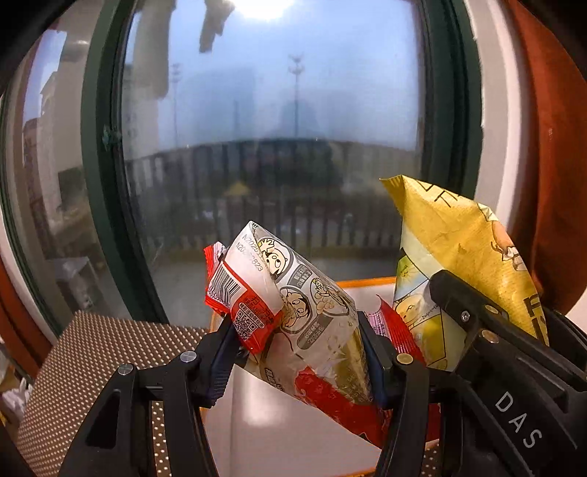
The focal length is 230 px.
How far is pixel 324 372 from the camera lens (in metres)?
0.088

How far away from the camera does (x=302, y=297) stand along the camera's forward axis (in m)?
0.093

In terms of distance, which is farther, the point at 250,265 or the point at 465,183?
the point at 465,183

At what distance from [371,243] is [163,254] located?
52.3 cm

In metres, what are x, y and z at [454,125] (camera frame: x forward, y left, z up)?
(0.348, -0.353, 0.292)

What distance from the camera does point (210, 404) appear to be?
0.200ft

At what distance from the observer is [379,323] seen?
0.123 m

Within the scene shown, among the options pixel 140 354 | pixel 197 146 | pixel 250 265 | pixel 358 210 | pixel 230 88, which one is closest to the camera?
pixel 250 265

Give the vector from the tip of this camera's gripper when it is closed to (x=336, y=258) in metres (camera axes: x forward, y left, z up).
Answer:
(0.405, -0.098, 0.028)

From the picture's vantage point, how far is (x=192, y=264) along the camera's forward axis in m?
0.526

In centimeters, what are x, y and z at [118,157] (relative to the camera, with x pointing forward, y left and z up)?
(36.6, 41.4, 23.0)

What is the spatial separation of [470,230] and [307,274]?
8.6 cm

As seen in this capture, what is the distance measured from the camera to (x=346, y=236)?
509 millimetres

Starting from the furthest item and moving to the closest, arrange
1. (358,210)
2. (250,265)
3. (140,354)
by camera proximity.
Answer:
(358,210), (140,354), (250,265)

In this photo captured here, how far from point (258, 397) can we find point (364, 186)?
1.417 ft

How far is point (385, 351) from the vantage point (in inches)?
3.18

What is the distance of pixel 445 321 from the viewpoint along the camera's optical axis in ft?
0.315

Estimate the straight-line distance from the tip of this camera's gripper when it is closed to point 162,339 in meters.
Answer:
0.322

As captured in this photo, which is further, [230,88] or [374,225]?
[374,225]

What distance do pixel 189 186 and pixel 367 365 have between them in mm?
477

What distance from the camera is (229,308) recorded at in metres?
0.094

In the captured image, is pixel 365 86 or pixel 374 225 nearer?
pixel 365 86

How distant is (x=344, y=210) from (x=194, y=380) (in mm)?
459

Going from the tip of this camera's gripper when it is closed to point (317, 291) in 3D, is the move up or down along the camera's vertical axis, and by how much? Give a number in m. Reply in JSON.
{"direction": "up", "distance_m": 0.020}

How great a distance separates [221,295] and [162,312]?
0.652m

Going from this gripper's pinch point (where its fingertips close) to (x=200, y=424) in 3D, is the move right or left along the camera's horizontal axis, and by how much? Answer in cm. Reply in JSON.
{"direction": "left", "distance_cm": 2.8}

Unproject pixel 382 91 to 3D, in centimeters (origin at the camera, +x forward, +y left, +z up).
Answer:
(34.9, -17.7, 33.8)
